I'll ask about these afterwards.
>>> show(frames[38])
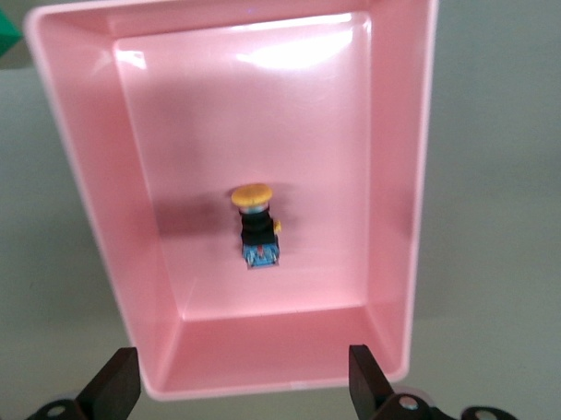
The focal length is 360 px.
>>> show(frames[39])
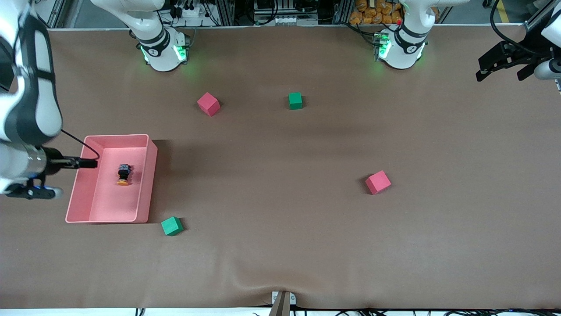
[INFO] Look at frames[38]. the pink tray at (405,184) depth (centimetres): 26.5
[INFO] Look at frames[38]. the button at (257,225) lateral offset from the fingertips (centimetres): right 0.3
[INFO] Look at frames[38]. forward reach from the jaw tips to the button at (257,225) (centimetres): 17.9
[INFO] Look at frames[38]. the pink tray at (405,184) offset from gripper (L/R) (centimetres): right 11.4
